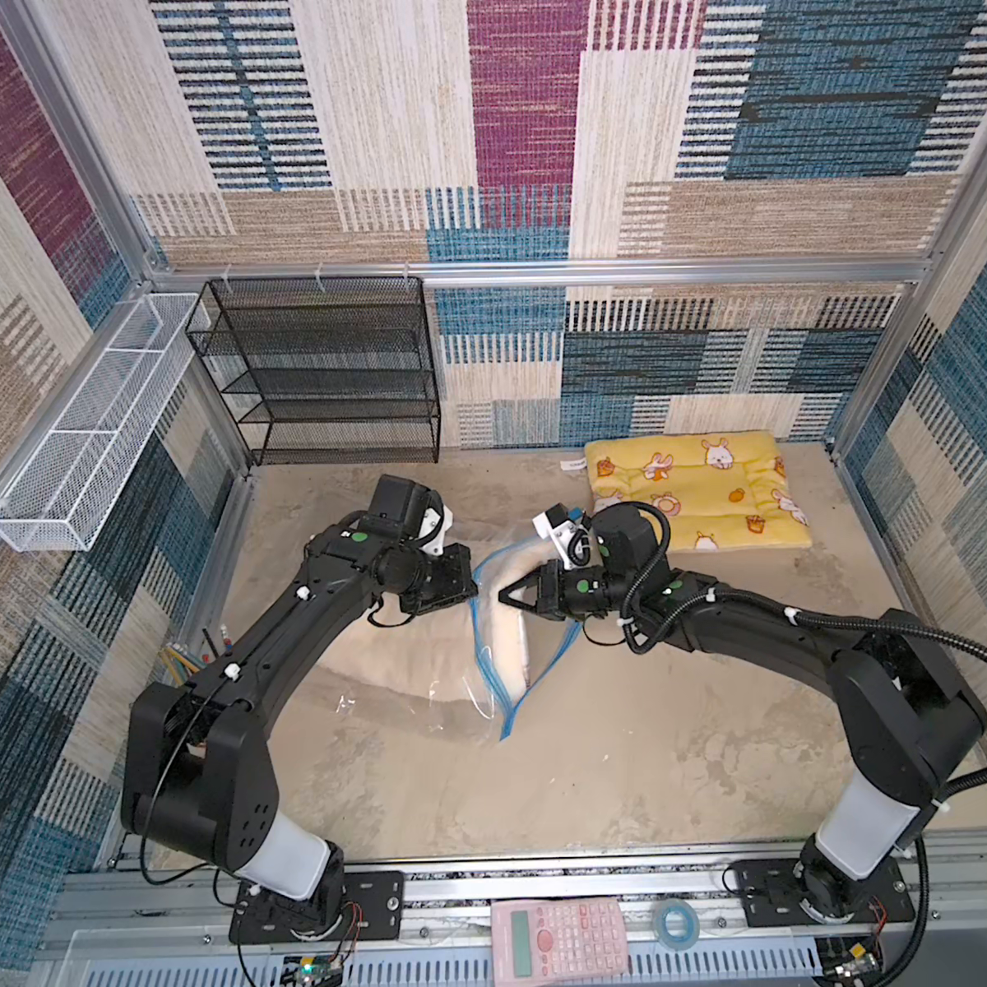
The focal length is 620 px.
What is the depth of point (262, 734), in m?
0.443
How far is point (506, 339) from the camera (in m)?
1.080
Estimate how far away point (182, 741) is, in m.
0.485
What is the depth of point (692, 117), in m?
0.803
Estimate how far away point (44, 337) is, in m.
0.754
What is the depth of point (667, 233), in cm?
92.9
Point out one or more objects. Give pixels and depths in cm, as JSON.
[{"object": "black wire mesh shelf", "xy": [313, 371], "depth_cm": 110.8}, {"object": "white wire mesh basket", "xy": [67, 490], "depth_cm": 71.9}, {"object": "pink calculator", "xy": [532, 941], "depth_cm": 71.5}]
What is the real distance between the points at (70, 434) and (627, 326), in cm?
81.8
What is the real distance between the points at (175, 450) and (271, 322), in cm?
26.6
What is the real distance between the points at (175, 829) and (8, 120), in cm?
79.0
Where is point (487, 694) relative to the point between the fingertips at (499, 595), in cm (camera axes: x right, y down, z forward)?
-1.5, 12.2, -3.2
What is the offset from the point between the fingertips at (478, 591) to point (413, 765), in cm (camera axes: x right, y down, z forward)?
-9.0, 23.9, 0.6
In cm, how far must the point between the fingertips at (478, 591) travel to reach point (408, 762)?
25.6
